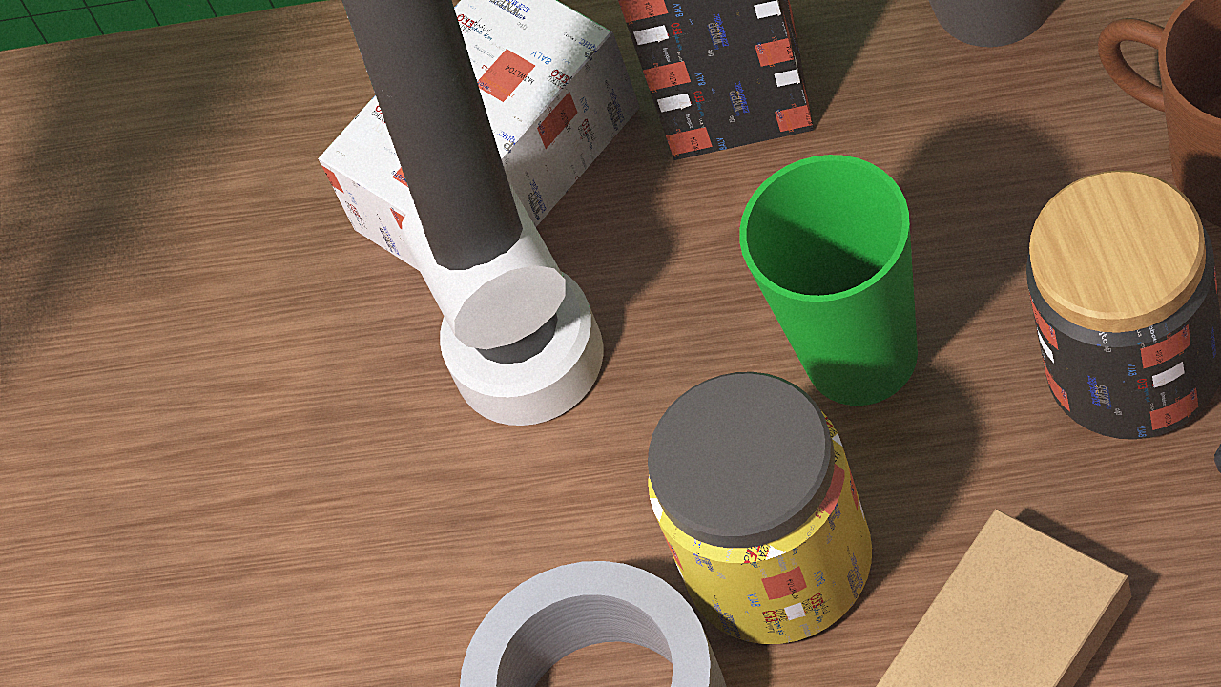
Q: Need depth of the jar at column 758, row 508 from the camera. Measure in metres.
A: 1.42 m
Q: In this picture, how far from the camera is the cup at column 833, row 251? Measure in metres.
A: 1.54 m
Q: Where along the depth axis is the mug at column 1180, row 81, counting from the camera? Measure in metres.
A: 1.56 m
Q: Tell me how far into the scene point column 459, row 311 sits, measured from the camera. Measure in metres.
A: 1.49 m
Q: distance the cup at column 833, row 251 and the mug at column 1180, row 81
Measure in metres.
A: 0.17 m
